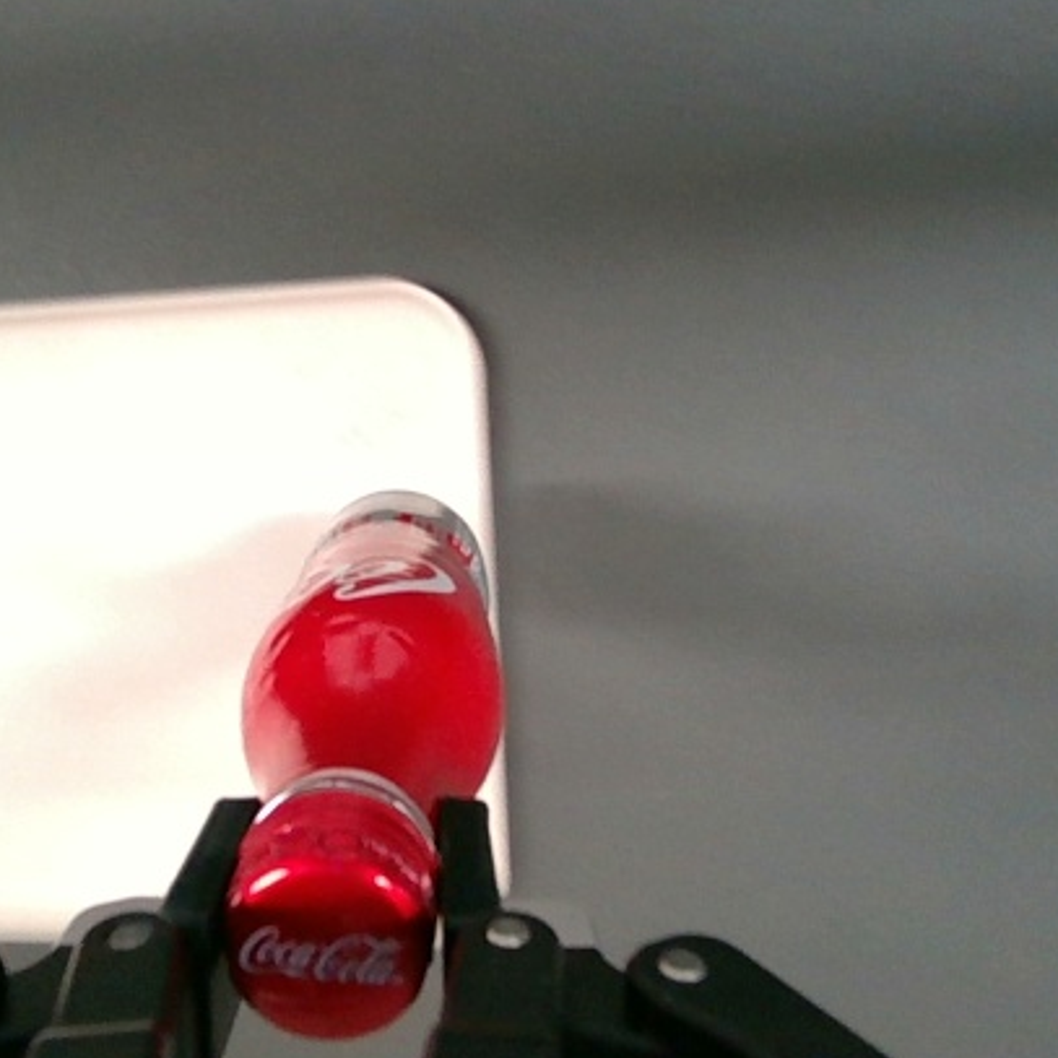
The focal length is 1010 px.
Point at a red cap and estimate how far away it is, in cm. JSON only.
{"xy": [336, 877], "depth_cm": 11.8}
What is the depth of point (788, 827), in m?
0.400
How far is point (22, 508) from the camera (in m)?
0.407
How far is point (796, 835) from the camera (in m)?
0.401
